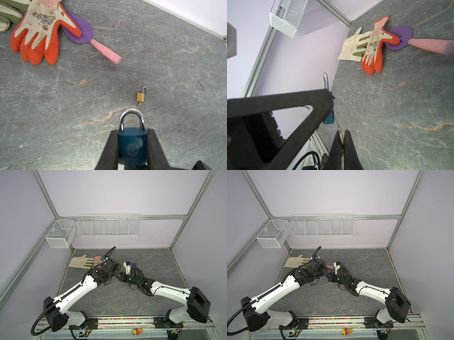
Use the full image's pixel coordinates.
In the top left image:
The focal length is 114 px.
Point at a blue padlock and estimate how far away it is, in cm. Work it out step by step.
Pixel: (132, 146)
Endpoints: (117, 137), (147, 137)
Span in the image = 147 - 117 = 30 px
Actual span ~ 2.1 cm
Distance = focal length * actual span / span in the image = 114 * 2.1 / 30 = 8.0 cm
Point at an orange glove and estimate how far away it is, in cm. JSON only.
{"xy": [40, 26], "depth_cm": 28.6}
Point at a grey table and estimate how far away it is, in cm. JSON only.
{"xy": [176, 61], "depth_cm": 46.2}
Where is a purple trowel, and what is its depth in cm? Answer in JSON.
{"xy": [104, 50], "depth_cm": 32.9}
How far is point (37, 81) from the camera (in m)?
0.274
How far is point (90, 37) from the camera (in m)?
0.345
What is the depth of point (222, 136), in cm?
45.7
